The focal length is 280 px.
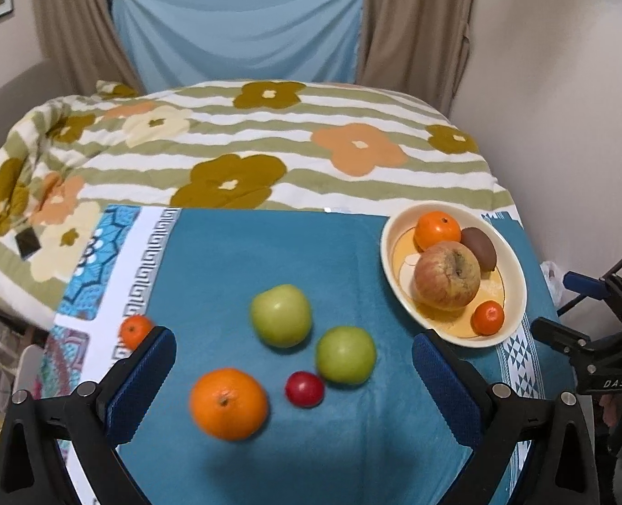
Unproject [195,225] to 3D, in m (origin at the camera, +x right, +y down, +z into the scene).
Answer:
(-0.147, -0.034, 0.337)

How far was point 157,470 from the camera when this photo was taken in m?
0.163

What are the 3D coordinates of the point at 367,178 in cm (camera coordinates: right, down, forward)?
(15.2, -19.6, 72.3)

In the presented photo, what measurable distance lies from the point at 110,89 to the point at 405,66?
5.195 feet

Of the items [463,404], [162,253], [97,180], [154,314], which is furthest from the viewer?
[97,180]

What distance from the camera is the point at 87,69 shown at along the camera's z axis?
3.060 feet

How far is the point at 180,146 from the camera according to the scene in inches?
29.87

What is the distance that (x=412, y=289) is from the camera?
0.971 feet

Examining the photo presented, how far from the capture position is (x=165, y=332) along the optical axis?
9.5 centimetres

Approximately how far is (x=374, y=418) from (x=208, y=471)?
0.155m

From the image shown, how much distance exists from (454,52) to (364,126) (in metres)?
0.753

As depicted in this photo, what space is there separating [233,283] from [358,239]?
158 millimetres

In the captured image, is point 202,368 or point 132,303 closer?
point 202,368

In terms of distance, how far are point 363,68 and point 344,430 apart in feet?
4.916

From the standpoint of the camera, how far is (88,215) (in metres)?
0.577

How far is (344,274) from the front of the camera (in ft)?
1.016

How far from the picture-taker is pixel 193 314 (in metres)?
0.265

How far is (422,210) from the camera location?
34.3cm

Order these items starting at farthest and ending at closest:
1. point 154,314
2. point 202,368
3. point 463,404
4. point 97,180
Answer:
point 97,180 → point 154,314 → point 202,368 → point 463,404

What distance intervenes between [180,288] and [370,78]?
137.8 cm

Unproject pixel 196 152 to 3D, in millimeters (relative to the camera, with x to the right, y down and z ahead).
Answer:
(-335, -298, 746)

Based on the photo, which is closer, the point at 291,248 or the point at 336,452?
the point at 336,452
